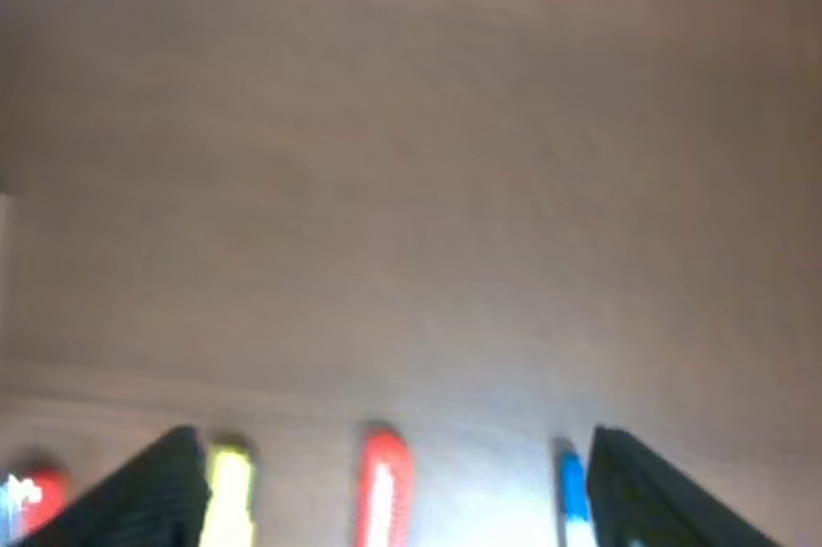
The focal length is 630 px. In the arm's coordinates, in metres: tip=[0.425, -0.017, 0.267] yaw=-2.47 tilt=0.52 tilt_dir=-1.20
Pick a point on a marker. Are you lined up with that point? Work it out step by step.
Marker: at (387, 480)
Where the gripper would land: (323, 318)
Error right in the image ≈ 0.039 m
Error up in the image ≈ -0.095 m
Image right, in the arm's axes = (cos(yaw), sin(yaw)) = (cos(-2.47), sin(-2.47)) = (-0.783, -0.622)
Image up, in the arm's axes = (-sin(yaw), cos(yaw)) = (0.622, -0.783)
Move = error right * image right + error up * image up = 0.039 * (-0.783, -0.622) + (-0.095) * (0.622, -0.783) = (-0.090, 0.050) m
New position = tip + move = (0.425, -0.017) + (-0.090, 0.050) = (0.335, 0.033) m
Length of the move = sqrt((-0.090)^2 + 0.050^2) = 0.103 m
Lined up (within 0.02 m)? 0.103 >= 0.02, so no
